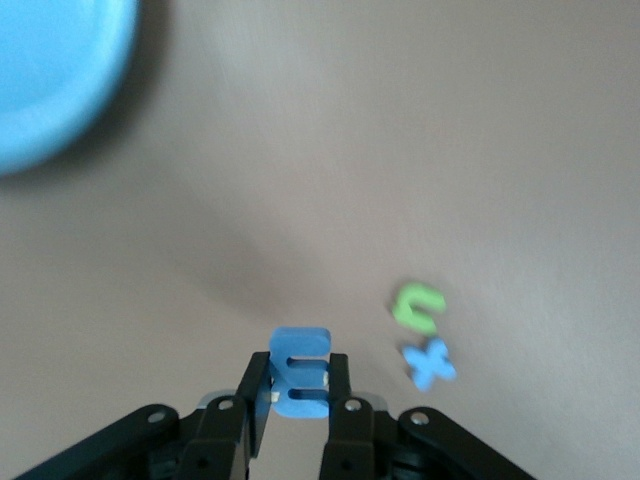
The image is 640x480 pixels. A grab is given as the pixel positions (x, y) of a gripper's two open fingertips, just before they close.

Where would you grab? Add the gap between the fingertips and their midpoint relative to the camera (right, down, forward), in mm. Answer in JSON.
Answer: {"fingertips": [[378, 290], [453, 319]], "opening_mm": 46, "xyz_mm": [52, 34, 219]}

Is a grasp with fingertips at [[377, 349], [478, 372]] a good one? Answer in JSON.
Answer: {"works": true}

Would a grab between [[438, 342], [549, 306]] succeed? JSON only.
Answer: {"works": false, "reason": "finger_hits_object"}

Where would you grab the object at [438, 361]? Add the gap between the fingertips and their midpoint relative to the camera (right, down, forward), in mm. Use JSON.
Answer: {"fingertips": [[389, 372], [468, 349]], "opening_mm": 46, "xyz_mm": [61, 67, 222]}

